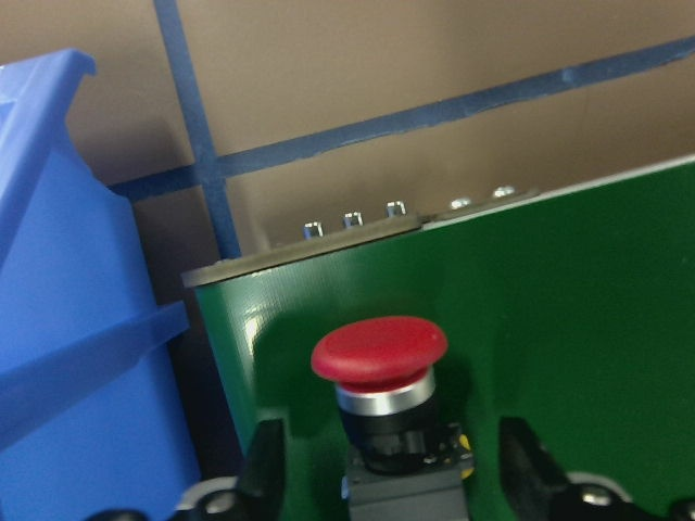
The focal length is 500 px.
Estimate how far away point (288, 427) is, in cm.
17.8
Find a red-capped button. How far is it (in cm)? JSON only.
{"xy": [380, 352], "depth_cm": 15.0}
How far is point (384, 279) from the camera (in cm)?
17.3
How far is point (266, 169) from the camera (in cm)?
24.0
